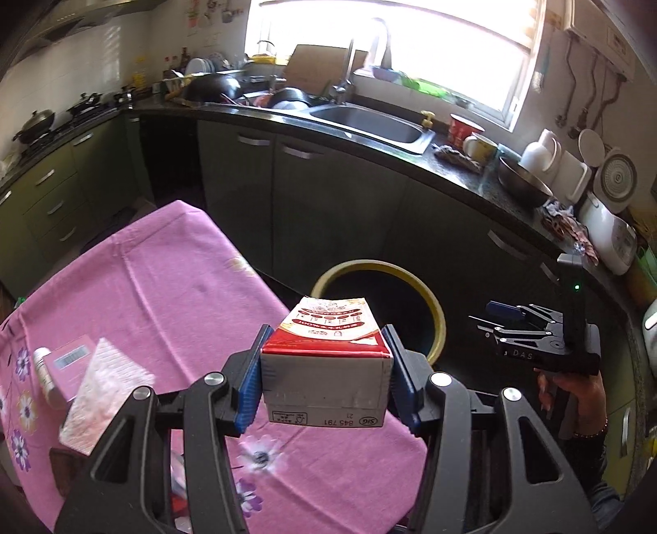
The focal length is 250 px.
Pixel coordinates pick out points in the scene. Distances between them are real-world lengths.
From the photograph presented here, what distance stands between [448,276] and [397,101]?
0.77 metres

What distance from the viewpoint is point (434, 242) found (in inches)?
24.71

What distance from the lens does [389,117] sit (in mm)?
821

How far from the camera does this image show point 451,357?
88.0 cm

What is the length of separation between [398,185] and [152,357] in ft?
1.98

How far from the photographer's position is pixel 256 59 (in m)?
0.95

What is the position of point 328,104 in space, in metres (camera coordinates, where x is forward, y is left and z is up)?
(0.865, -0.009, 0.667)

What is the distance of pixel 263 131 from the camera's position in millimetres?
661

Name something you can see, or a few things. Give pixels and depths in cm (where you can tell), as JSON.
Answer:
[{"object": "pink-clothed table", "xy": [173, 288], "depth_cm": 30.7}, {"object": "small bottle", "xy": [43, 370]}, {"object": "clear wrapper", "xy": [103, 390]}, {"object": "yellow-rimmed trash bin", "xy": [437, 316], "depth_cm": 40.3}, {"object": "pink box", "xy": [70, 362]}]

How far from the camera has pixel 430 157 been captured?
0.58 m

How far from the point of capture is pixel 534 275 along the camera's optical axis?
1.671ft

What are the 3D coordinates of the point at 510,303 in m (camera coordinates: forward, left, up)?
(0.600, -0.545, -0.100)

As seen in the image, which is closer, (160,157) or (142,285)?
(142,285)

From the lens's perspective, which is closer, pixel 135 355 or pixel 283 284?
pixel 135 355

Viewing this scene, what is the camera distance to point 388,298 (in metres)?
0.49

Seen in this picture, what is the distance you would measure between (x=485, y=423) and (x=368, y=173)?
0.62 metres

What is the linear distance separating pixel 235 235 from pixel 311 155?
59.7 centimetres

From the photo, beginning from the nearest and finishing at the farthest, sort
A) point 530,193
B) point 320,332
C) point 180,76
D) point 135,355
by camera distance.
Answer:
point 320,332, point 135,355, point 530,193, point 180,76
